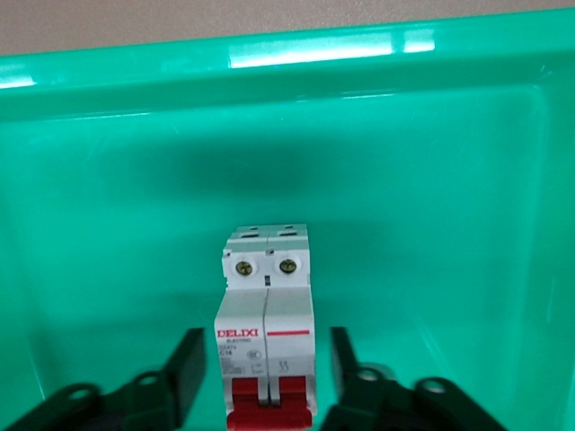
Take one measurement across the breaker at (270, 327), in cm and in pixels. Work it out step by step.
Physical size ~ 3.5 cm
Opposite edges: (215, 330), (313, 326)
Size in the image = sqrt((313 - 215)**2 + (330 - 326)**2) = 98 px
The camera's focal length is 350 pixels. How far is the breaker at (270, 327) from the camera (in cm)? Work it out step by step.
Depth = focal length * physical size / size in the image = 350 * 3.5 / 98 = 12.5 cm
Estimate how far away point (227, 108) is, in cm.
16.3
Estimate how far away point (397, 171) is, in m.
0.17
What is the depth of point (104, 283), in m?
0.19
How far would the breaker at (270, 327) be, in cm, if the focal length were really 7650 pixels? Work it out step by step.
Depth = focal length * physical size / size in the image = 7650 * 3.5 / 98 = 273.2 cm
